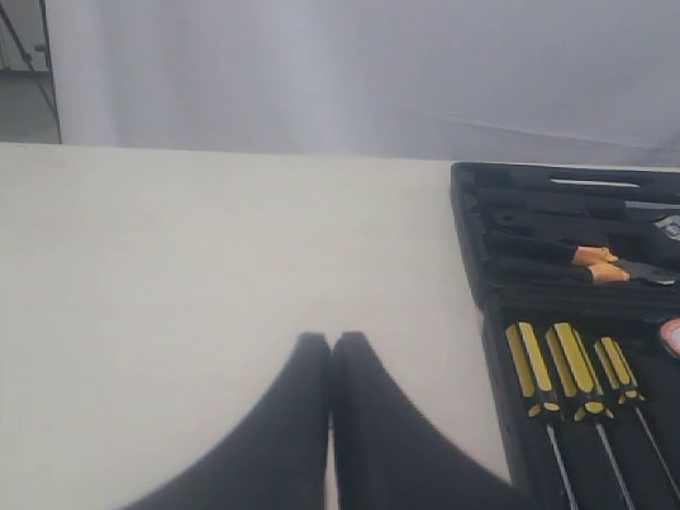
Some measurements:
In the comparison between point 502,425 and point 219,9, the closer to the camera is point 502,425.
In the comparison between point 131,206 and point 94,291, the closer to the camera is point 94,291.
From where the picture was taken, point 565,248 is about 484 mm away.
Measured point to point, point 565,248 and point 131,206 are 372 mm apart.
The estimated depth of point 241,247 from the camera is 518 mm.
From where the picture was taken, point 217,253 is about 508 mm away.
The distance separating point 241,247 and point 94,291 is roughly 119 mm.
